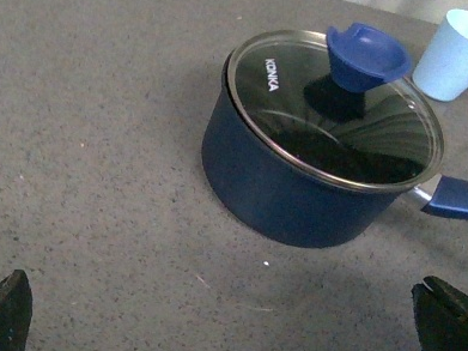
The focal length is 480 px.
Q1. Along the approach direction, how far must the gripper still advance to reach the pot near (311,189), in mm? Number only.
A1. 192

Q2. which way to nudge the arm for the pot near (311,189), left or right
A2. right

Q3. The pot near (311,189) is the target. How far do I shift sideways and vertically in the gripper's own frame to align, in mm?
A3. right: 81, then down: 86

